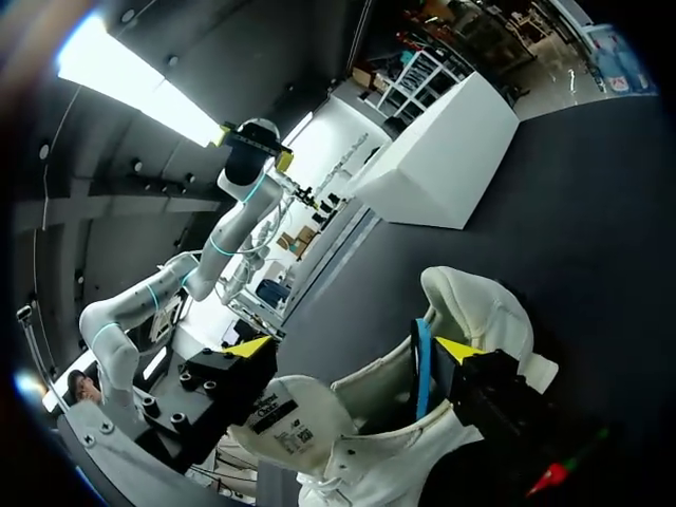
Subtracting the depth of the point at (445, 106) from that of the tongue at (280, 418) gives -15.1 centimeters.
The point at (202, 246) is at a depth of 432.9 centimeters.
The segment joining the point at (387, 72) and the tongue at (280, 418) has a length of 415.0 centimeters.
